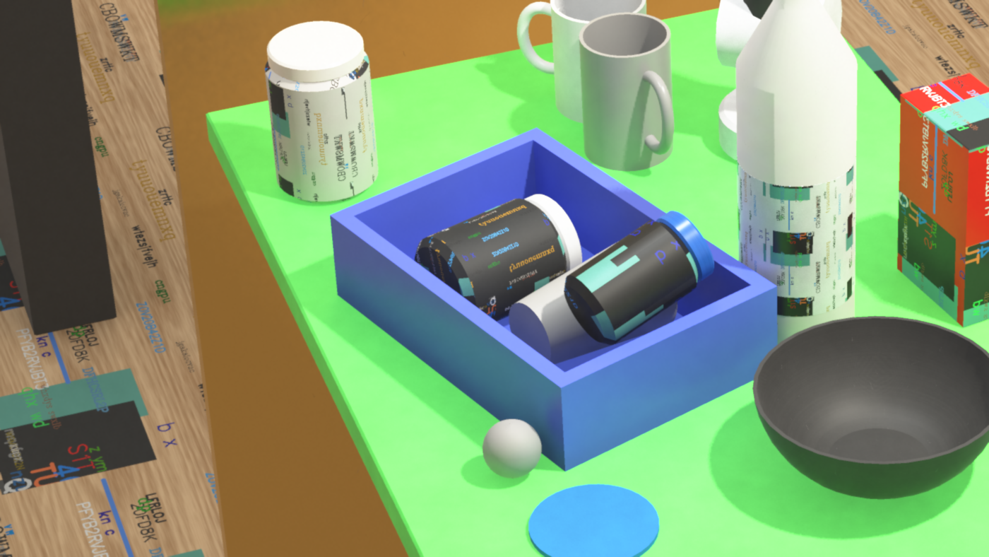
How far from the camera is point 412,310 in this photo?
2.451 metres

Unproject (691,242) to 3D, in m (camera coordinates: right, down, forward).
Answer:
(0.145, -0.026, 2.371)

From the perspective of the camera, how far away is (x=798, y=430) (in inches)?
92.24

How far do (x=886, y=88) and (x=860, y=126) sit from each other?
0.066m

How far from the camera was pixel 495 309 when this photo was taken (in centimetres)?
245.9

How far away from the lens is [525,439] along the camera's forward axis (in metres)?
2.316

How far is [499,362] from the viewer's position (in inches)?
93.09

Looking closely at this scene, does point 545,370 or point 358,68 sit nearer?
point 545,370

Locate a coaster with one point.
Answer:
(594, 523)

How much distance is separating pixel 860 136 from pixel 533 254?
15.02 inches

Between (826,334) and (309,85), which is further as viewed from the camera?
(309,85)

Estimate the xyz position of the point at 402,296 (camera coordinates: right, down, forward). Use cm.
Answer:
(-7.0, 1.4, 245.6)

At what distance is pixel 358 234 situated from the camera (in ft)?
8.147

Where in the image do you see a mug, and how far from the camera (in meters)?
[626,91], 2.638 meters

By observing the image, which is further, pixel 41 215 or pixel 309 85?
pixel 41 215

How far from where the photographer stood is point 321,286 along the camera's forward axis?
256.1 cm

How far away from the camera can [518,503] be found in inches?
91.11

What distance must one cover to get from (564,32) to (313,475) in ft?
2.199

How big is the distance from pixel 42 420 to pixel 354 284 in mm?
1617
